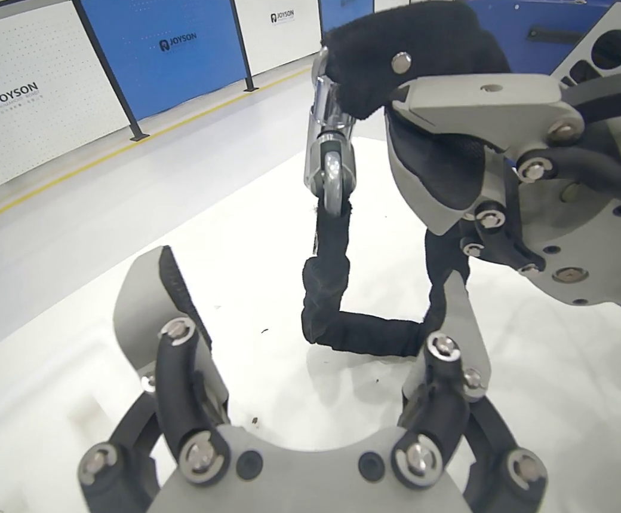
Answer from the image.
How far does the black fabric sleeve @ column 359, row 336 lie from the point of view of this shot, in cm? It's about 22.6 centimetres away.
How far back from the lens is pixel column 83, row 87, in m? I'd estimate 2.184 metres.
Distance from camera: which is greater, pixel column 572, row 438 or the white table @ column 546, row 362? My answer is the white table @ column 546, row 362.
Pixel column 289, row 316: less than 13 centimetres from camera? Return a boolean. False
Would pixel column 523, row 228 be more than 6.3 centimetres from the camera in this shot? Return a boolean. True
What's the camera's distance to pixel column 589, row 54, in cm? It's about 13.1 centimetres away.
